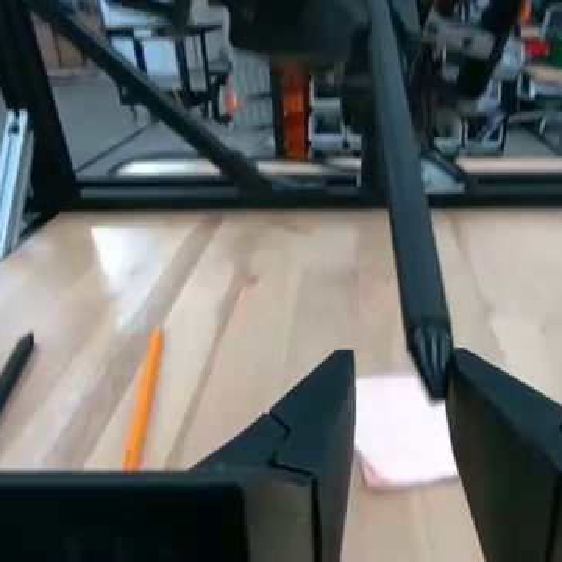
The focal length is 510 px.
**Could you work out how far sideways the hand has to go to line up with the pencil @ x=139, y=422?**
4.9 in left

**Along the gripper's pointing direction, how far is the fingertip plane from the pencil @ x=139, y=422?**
5.3 in

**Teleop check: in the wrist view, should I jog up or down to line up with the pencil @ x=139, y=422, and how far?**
4.4 in down

